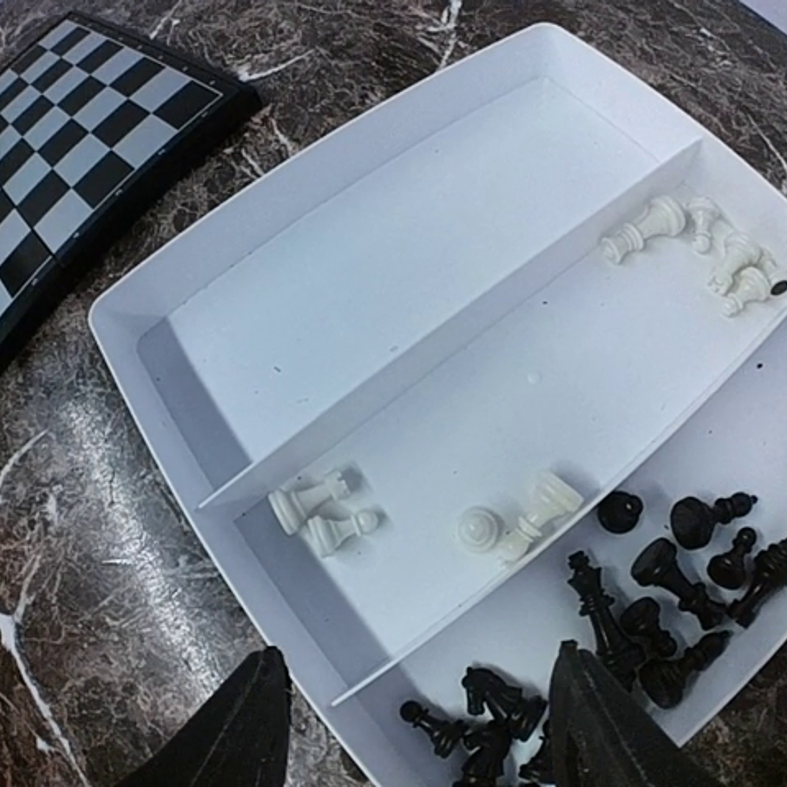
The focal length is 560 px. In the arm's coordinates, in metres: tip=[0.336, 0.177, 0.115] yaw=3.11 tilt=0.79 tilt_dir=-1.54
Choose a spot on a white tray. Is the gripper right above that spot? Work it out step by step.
White tray: at (402, 313)
Spot straight below the gripper: (437, 638)
Offset right in the image ≈ -0.014 m
Offset up in the image ≈ 0.126 m
Image right, in the arm's axes = (cos(yaw), sin(yaw)) = (cos(3.11), sin(3.11)) = (-1.000, 0.032)
Image up, in the arm's axes = (-sin(yaw), cos(yaw)) = (-0.032, -1.000)
Move = offset right × image right + offset up × image up = -0.014 × (-1.000, 0.032) + 0.126 × (-0.032, -1.000) = (0.010, -0.126) m
Target = tip + move = (0.336, 0.177) + (0.010, -0.126) = (0.346, 0.051) m
Length of the move = √(0.010² + (-0.126)²) = 0.126 m
Lined up (within 0.02 m)? 0.126 ≥ 0.02, so no
